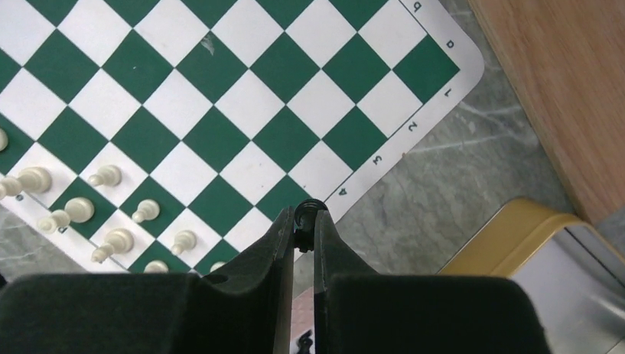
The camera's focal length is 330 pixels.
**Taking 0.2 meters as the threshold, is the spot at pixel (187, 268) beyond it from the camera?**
yes

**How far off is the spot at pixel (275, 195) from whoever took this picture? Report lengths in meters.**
0.26 meters

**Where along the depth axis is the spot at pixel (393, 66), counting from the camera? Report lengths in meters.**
0.25 meters

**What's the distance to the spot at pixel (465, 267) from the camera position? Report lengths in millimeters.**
262 millimeters

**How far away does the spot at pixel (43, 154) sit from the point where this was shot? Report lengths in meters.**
0.25 meters

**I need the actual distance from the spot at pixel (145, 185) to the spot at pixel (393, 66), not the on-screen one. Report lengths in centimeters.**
21 centimeters

